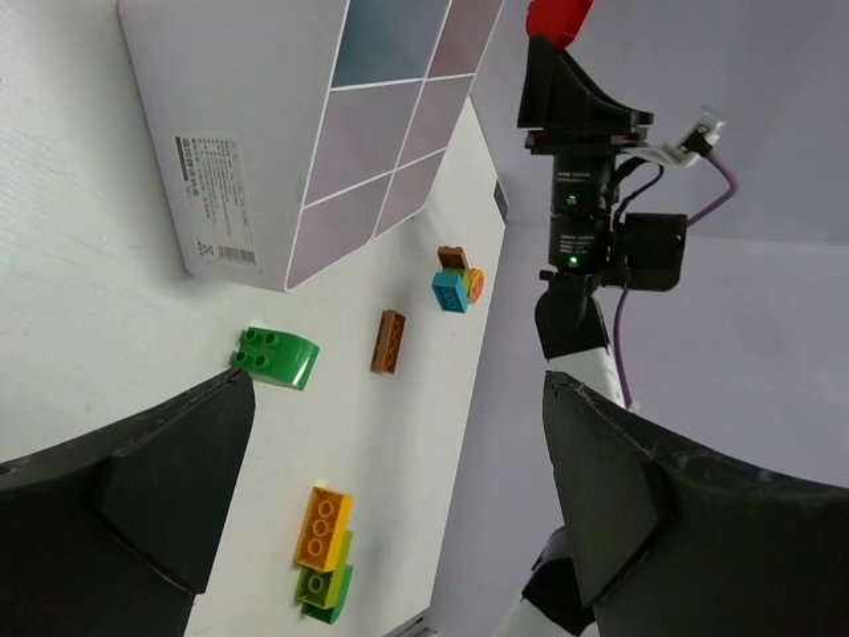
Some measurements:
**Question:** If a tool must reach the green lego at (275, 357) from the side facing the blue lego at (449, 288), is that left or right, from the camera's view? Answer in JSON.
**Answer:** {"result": "right"}

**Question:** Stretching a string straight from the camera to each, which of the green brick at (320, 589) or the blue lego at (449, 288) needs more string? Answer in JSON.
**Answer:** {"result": "the blue lego"}

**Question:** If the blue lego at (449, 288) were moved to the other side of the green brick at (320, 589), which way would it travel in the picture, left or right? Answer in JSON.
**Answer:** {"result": "left"}

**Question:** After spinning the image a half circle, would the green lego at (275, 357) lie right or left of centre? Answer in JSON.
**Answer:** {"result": "right"}

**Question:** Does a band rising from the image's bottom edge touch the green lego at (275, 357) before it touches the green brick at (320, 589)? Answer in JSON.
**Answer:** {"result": "no"}

